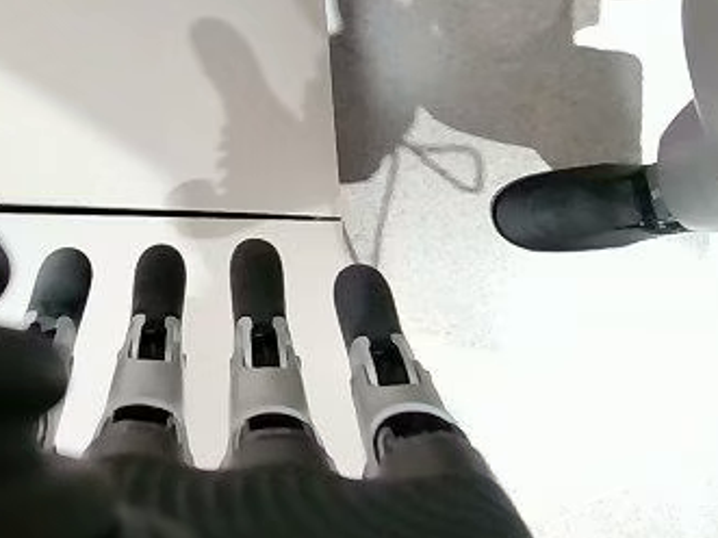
Is the spot at column 612, row 35 in front of the spot at column 146, row 239, as seen from the camera? Yes or no?
=> no
How far away from the viewer does the spot at column 20, row 42 sit?
=> 181 mm
the camera and the spot at column 311, row 126 less than 1000 mm apart? Yes or no?
=> yes
What's the straight distance from the spot at column 20, row 42 over to the spot at column 146, row 239?
=> 103 mm
How far is it from the spot at column 248, row 144 over to the spot at column 31, row 24?
=> 193 mm
Quick one: depth of the spot at column 248, row 144?
=> 375 mm
